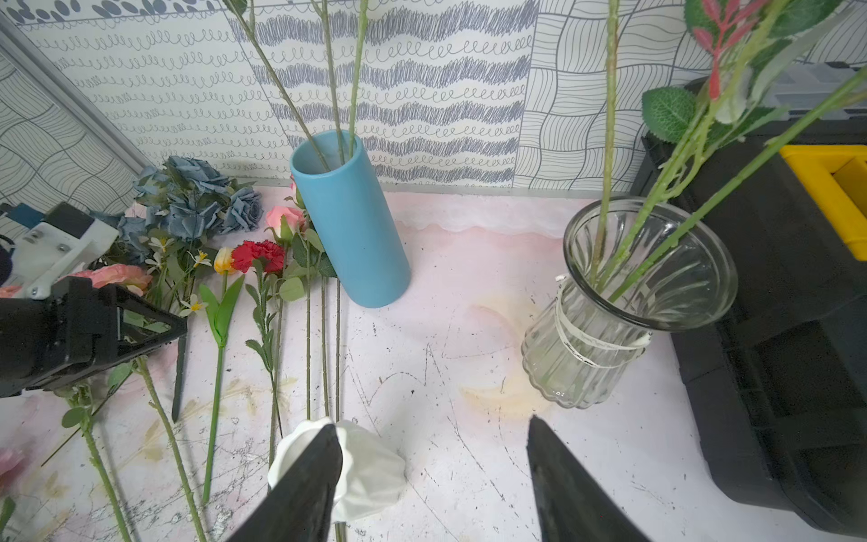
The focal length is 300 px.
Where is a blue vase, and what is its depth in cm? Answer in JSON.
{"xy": [344, 200], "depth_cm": 28.9}
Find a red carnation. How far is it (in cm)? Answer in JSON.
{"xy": [248, 251], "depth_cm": 43.6}
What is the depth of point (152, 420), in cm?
38.6
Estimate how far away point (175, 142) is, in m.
0.612
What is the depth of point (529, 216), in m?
0.501
